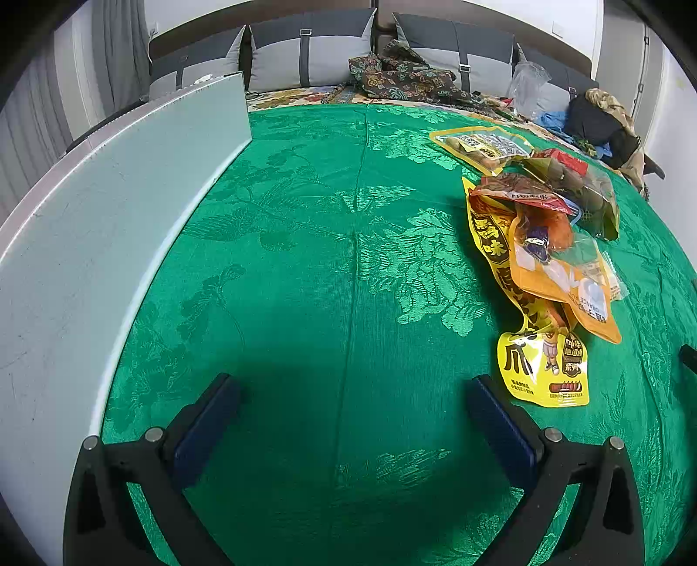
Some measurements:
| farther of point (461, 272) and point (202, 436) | Point (461, 272) |
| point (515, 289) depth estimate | 5.0 inches |
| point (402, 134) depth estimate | 11.2 inches |
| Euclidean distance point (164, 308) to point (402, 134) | 12.4 inches |
